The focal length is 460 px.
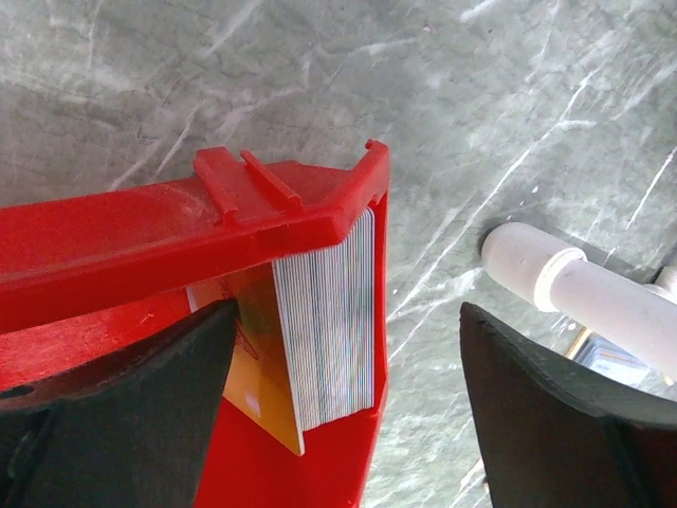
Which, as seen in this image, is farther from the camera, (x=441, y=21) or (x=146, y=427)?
(x=441, y=21)

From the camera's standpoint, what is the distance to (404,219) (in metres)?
0.215

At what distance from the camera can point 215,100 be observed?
0.525 ft

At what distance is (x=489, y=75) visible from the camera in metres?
0.200

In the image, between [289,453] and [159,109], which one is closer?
[159,109]

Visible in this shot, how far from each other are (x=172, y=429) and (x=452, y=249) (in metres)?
0.169

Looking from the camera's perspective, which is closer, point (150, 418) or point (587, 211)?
point (150, 418)

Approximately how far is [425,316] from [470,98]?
0.115 meters

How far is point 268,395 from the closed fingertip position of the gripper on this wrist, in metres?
0.042

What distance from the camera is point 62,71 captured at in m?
0.140

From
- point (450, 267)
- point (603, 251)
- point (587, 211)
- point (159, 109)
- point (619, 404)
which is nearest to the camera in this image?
point (619, 404)

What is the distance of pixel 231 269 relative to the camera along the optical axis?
0.336ft

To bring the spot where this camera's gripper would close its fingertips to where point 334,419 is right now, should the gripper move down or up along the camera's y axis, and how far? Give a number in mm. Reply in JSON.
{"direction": "down", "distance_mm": 44}

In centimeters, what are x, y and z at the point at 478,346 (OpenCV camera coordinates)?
(3.8, 2.5, 12.0)

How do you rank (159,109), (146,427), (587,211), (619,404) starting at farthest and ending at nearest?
1. (587,211)
2. (159,109)
3. (146,427)
4. (619,404)

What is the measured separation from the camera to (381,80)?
0.595 feet

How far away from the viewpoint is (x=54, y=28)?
135mm

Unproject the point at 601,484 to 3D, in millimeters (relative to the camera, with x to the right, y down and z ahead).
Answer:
(36, 31, 59)

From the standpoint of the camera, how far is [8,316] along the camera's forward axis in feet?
0.283

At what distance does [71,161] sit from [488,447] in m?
0.151

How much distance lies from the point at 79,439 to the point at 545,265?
0.184 m

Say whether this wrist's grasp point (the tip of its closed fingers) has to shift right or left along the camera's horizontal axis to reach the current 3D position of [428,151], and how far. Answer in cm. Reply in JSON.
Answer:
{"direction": "right", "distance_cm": 3.8}

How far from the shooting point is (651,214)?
0.977 feet

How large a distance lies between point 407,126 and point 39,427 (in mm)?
169

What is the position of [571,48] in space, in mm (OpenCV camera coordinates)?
(112, -99, 213)

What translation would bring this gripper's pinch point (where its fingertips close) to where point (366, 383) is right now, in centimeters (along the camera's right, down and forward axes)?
(0.8, 3.0, 1.9)

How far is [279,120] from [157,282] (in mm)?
95
